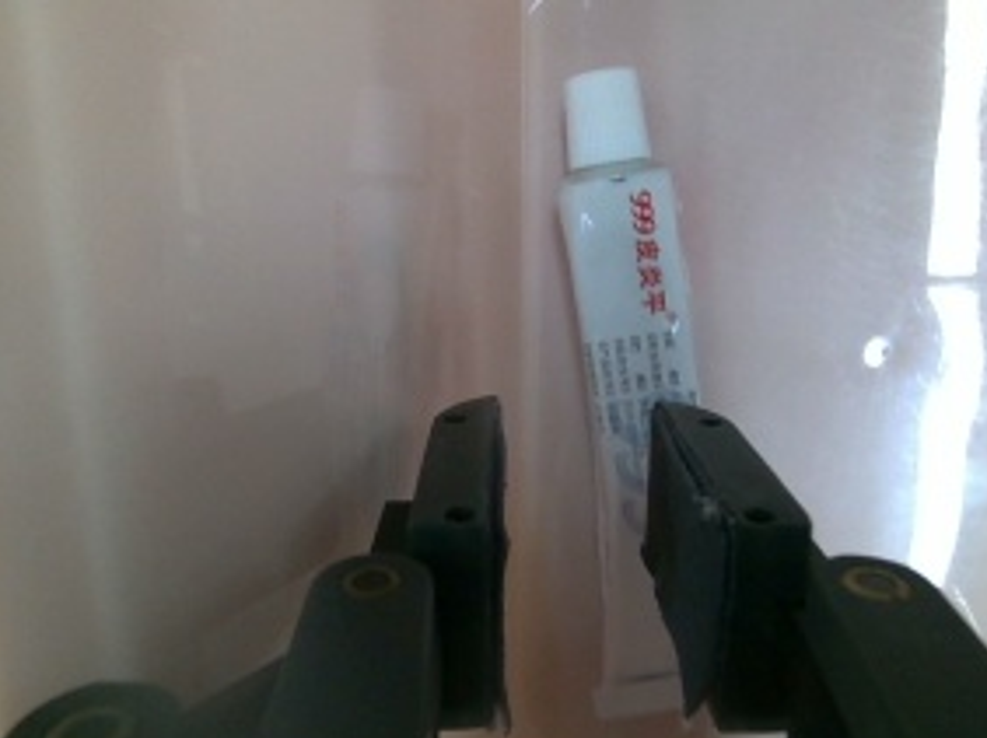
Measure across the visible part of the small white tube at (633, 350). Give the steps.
Real span ≈ 12.8 cm
Opposite edges: (613, 72), (659, 707)
Span in the image = √((659 − 613)² + (707 − 72)²) = 637 px
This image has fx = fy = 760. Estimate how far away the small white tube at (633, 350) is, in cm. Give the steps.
Depth = focal length × real span / span in the image = 760 × 12.8 / 637 = 15.3 cm
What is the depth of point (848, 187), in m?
0.143
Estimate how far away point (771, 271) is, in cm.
14.9
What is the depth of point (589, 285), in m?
0.142
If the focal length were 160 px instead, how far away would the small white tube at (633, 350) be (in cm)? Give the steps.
Depth = focal length × real span / span in the image = 160 × 12.8 / 637 = 3.2 cm
